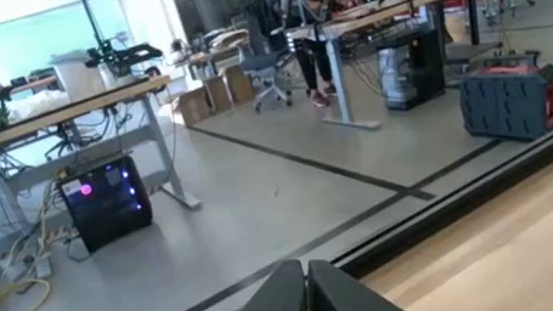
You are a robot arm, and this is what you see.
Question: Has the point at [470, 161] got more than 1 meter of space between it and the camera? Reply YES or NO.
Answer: YES

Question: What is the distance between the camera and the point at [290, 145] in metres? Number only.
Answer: 4.12

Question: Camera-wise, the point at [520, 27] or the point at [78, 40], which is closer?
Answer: point at [78, 40]

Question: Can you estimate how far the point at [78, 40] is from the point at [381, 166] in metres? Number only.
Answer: 2.79

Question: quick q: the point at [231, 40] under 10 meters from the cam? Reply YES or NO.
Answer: YES

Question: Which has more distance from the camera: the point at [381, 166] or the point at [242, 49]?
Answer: point at [242, 49]

